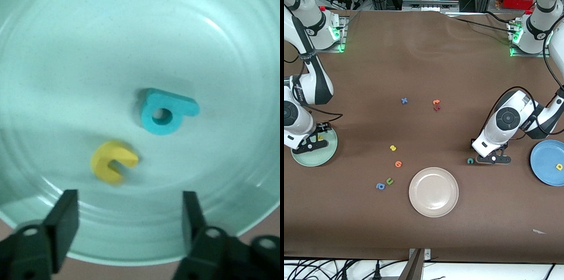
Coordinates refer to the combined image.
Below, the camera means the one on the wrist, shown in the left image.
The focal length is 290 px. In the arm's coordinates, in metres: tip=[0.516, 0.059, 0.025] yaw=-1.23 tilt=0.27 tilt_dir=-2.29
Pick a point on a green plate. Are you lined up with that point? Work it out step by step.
Green plate: at (58, 30)
Where the gripper would land: (128, 181)
Gap right in the picture ≈ -0.032 m
Gap up in the picture ≈ 0.096 m
Picture right, in the arm's axes = (cos(yaw), sin(yaw)) = (cos(-1.23), sin(-1.23)) = (0.334, -0.942)
Picture up, in the arm's axes = (-sin(yaw), cos(yaw)) = (0.942, 0.334)
Move = gap right · picture right + gap up · picture up = -0.032 · (0.334, -0.942) + 0.096 · (0.942, 0.334) = (0.080, 0.062) m
New position = tip + move = (0.516, 0.059) + (0.080, 0.062) = (0.596, 0.121) m
Length of the move = √(0.080² + 0.062²) = 0.101 m
Lined up (within 0.02 m)? 0.101 ≥ 0.02, so no
